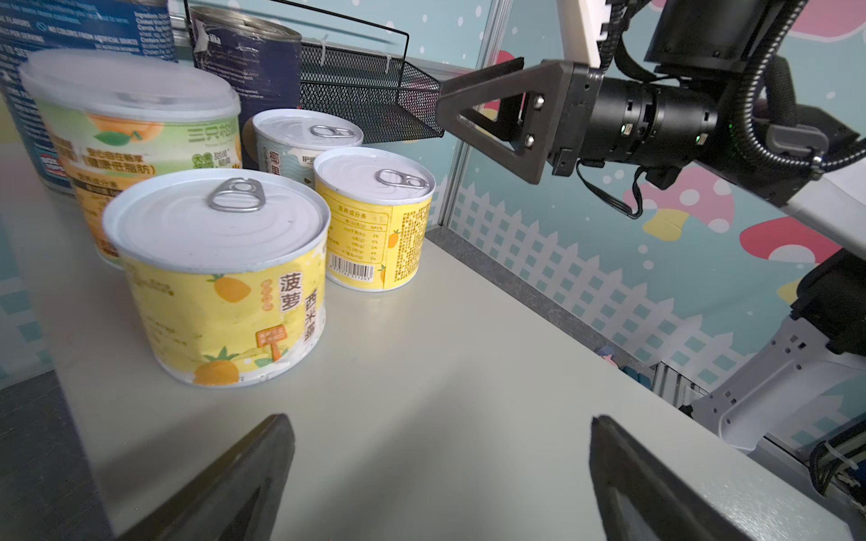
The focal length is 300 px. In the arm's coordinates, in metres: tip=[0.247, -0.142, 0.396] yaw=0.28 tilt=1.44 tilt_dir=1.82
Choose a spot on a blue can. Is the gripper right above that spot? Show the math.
Blue can: at (109, 25)
Where the gripper would land: (414, 492)
Gap right in the image ≈ -0.191 m
Gap up in the image ≈ 0.151 m
Image right, in the arm's axes = (cos(yaw), sin(yaw)) = (cos(0.28), sin(0.28)) = (0.961, 0.276)
Image up, in the arm's axes = (-sin(yaw), cos(yaw)) = (-0.276, 0.961)
Move = gap right · image right + gap up · image up = -0.191 · (0.961, 0.276) + 0.151 · (-0.276, 0.961) = (-0.225, 0.092) m
New position = tip + move = (0.247, -0.142) + (-0.225, 0.092) = (0.022, -0.050) m
Length of the move = √((-0.225)² + 0.092²) = 0.243 m
Lined up (within 0.02 m)? 0.243 ≥ 0.02, so no
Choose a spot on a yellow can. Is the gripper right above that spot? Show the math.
Yellow can: at (218, 237)
Where the gripper would land: (414, 492)
Gap right in the image ≈ -0.087 m
Gap up in the image ≈ 0.048 m
Image right, in the arm's axes = (cos(yaw), sin(yaw)) = (cos(0.28), sin(0.28)) = (0.961, 0.276)
Image up, in the arm's axes = (-sin(yaw), cos(yaw)) = (-0.276, 0.961)
Move = gap right · image right + gap up · image up = -0.087 · (0.961, 0.276) + 0.048 · (-0.276, 0.961) = (-0.097, 0.022) m
New position = tip + move = (0.247, -0.142) + (-0.097, 0.022) = (0.150, -0.120) m
Length of the move = √((-0.097)² + 0.022²) = 0.099 m
Lined up (within 0.02 m)? 0.099 ≥ 0.02, so no
